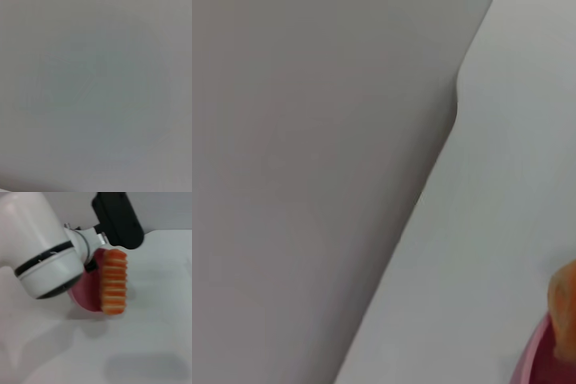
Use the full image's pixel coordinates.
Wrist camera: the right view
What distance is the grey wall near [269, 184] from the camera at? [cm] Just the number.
35.5

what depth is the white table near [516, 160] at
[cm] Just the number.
39.5

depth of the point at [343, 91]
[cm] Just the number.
38.1

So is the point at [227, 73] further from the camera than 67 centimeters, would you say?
no

